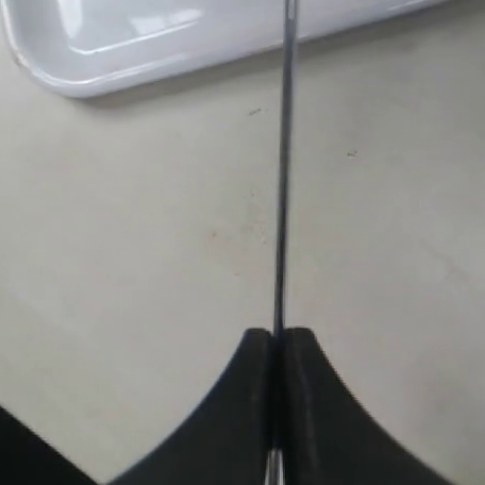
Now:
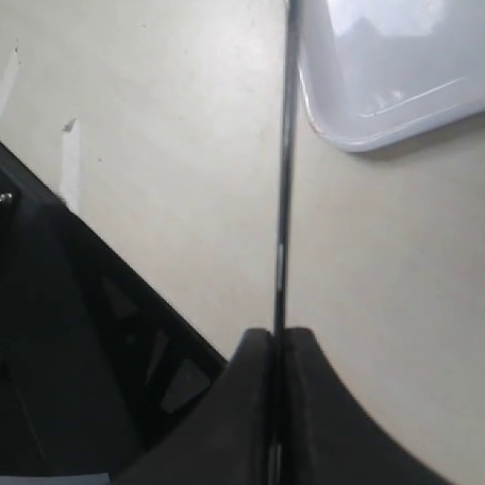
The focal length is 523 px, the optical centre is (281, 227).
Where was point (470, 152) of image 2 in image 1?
[200, 109]
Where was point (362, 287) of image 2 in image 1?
[81, 257]
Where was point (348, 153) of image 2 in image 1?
[63, 97]
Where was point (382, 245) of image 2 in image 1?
[105, 208]
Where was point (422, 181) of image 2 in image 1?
[150, 137]
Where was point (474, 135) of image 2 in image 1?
[204, 91]
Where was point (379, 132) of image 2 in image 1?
[98, 75]
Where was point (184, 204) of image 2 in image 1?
out of view
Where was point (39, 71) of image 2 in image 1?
out of view
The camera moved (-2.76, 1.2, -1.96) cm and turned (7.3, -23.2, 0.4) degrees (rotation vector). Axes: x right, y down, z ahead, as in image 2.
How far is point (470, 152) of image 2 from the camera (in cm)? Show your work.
In image 1: (200, 109)
Lens distortion: small
Corrected for the turn = (200, 109) rotated by (-7.3, 23.2, -0.4) degrees = (414, 176)
Parallax in x = 414 - 470 = -56 px
Pixels from centre = 414 - 281 = 133 px
Depth = (focal length * move right - pixels from centre * move ahead) / parallax = (523 * (-2.76) - 133 * (-1.96)) / (-56) = (-1443.48 - (-260.68)) / (-56) = -1182.8 / (-56) = 21.1 cm
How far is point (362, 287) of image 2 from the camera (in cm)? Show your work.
In image 1: (81, 257)
Lens distortion: small
Corrected for the turn = (81, 257) rotated by (-7.3, 23.2, -0.4) degrees = (301, 322)
Parallax in x = 301 - 362 = -61 px
Pixels from centre = 301 - 281 = 20 px
Depth = (focal length * move right - pixels from centre * move ahead) / parallax = (523 * (-2.76) - 20 * (-1.96)) / (-61) = (-1443.48 - (-39.2)) / (-61) = -1404.28 / (-61) = 23.0 cm
